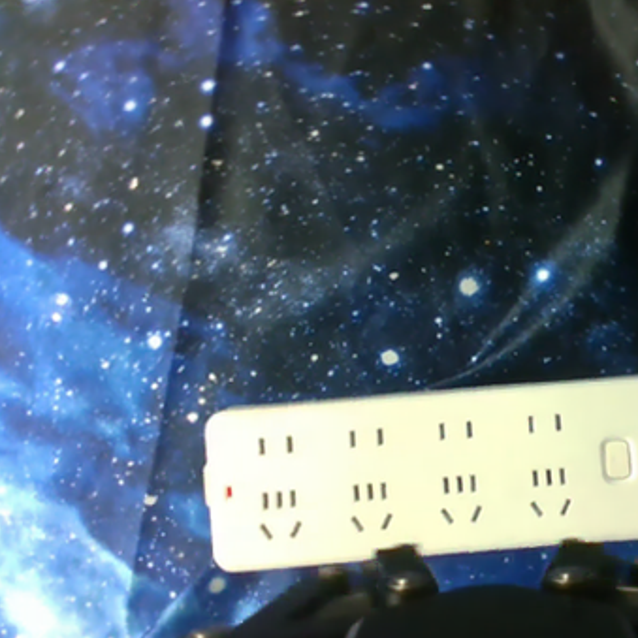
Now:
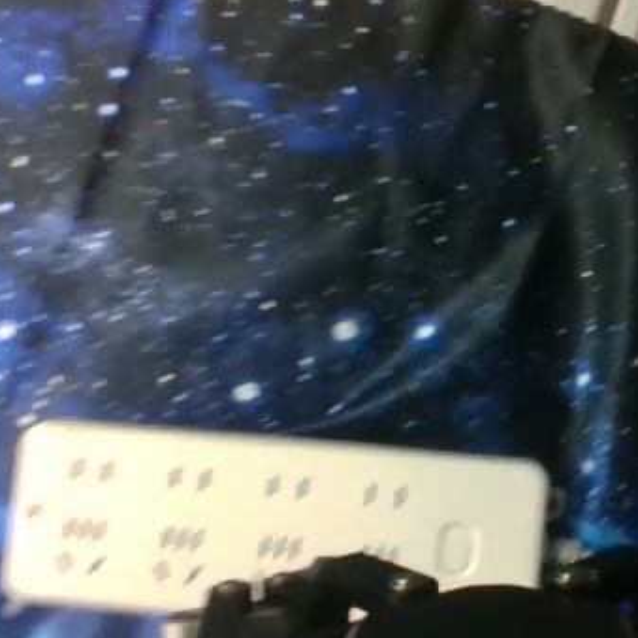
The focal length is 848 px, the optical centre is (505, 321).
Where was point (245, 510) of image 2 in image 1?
[418, 461]
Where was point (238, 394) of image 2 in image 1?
[384, 359]
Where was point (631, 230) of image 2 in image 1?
out of view
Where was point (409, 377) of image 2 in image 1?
[537, 318]
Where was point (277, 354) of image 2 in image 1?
[410, 319]
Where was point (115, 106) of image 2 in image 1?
[211, 117]
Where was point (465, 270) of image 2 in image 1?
[568, 211]
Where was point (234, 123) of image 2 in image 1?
[325, 115]
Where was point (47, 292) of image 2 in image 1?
[186, 299]
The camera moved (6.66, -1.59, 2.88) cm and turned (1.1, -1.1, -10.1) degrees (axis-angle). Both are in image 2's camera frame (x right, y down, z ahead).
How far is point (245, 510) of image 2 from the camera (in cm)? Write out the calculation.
Match in image 1: (418, 461)
Lens distortion: small
Without the rotation = (418, 461) rotated by (-1.1, 1.1, 10.1) degrees = (409, 461)
Parallax in x = 409 − 245 = 164 px
Pixels from centre = 409 − 505 = -96 px
Depth = (focal length × move right − pixels from centre × move ahead) ÷ parallax = (848 × 6.66 − (-96) × 2.88) ÷ 164 = (5647.68 − (-276.48)) ÷ 164 = 5924.16 ÷ 164 = 36.1 cm
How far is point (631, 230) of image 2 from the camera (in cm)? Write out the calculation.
Match in image 1: out of view, so can't triangulate
Depth ≈ 39.8 cm
